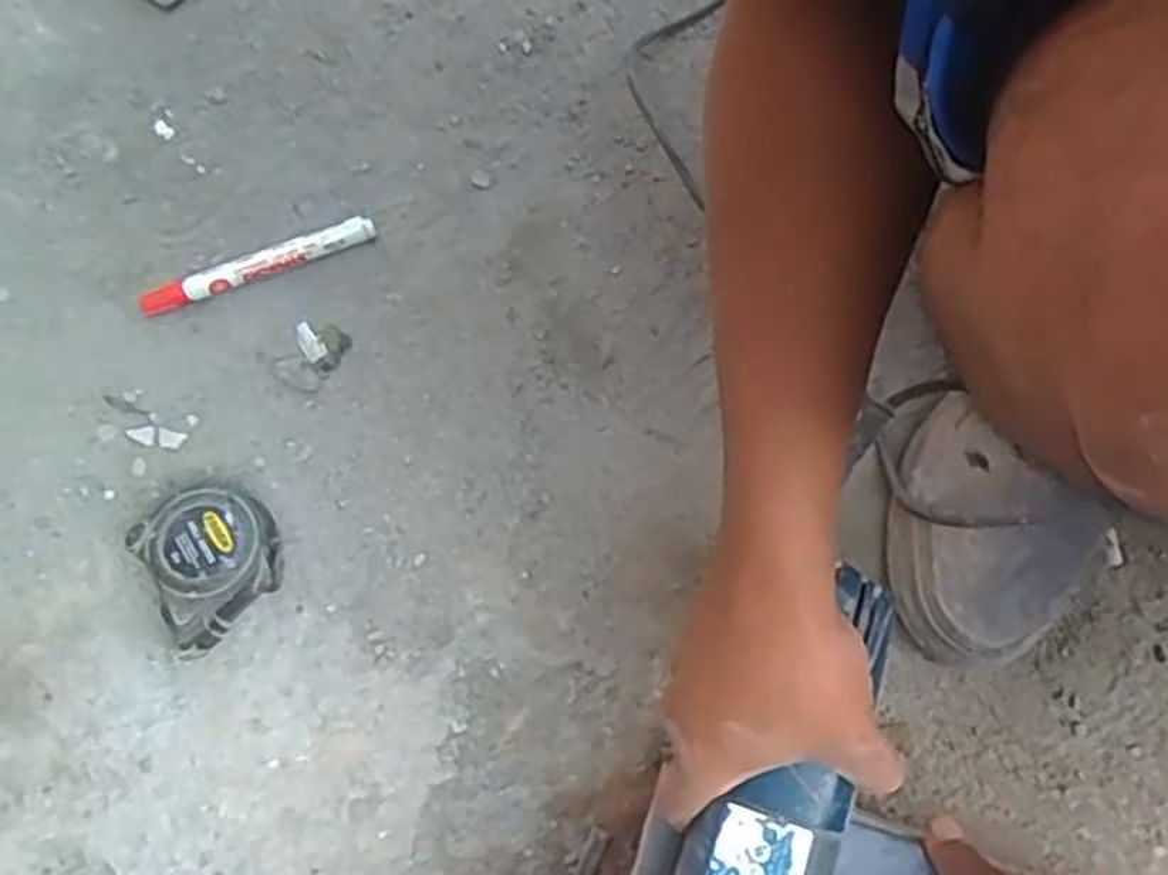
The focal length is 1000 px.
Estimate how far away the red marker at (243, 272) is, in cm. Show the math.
Edges: (138, 307), (374, 225)
True size across the line of sight ≈ 15.4 cm
Apparent size = √((374 - 138)² + (307 - 225)²) = 250 px
Distance from the camera = focal length · true size / apparent size = 1000 · 15.4 / 250 = 61.6 cm
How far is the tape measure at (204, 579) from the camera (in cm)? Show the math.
Edges: (161, 502), (227, 632)
True size across the line of sight ≈ 8.1 cm
Apparent size = √((227 - 161)² + (632 - 502)²) = 146 px
Distance from the camera = focal length · true size / apparent size = 1000 · 8.1 / 146 = 55.5 cm
